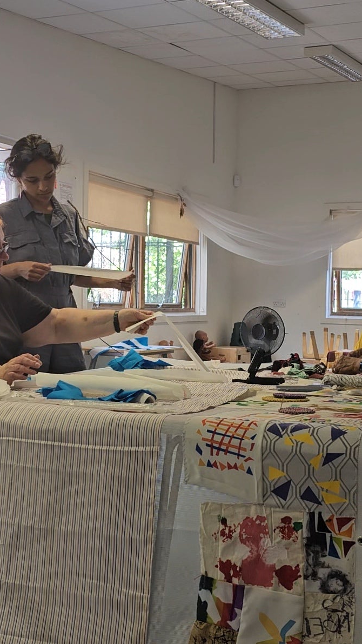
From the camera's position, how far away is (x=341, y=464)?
1.80 m

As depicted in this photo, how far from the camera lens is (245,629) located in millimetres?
1869

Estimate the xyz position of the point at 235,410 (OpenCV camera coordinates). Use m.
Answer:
(0.14, 0.23, 2.15)

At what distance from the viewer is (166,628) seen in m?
1.98

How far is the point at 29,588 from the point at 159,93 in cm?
555

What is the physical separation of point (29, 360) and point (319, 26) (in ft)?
13.8

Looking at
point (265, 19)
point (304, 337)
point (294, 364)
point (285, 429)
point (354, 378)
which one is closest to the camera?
point (285, 429)

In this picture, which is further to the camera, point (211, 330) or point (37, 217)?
point (211, 330)

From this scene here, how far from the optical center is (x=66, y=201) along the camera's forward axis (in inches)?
234

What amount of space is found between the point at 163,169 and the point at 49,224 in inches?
137

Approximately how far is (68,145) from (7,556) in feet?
13.9

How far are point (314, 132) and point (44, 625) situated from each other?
6.50m

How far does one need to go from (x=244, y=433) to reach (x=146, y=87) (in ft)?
17.8

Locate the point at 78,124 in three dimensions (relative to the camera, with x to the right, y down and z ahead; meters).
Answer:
(-0.73, -1.42, 6.04)

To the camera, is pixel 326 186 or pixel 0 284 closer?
pixel 0 284

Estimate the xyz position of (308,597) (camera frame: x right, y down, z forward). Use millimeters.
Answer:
(283, 612, 1833)

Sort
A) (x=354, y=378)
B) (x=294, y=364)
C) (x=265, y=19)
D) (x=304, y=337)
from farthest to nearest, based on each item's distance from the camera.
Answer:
1. (x=304, y=337)
2. (x=265, y=19)
3. (x=294, y=364)
4. (x=354, y=378)

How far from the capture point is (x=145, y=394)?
7.49ft

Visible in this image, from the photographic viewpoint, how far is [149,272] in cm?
726

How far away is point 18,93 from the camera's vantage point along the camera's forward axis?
5448 millimetres

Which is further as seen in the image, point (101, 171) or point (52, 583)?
point (101, 171)

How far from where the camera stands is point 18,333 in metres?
2.94

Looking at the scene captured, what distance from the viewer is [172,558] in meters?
2.00
